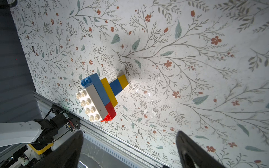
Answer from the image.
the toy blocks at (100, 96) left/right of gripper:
left
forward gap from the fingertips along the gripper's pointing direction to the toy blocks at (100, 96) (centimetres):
9.3
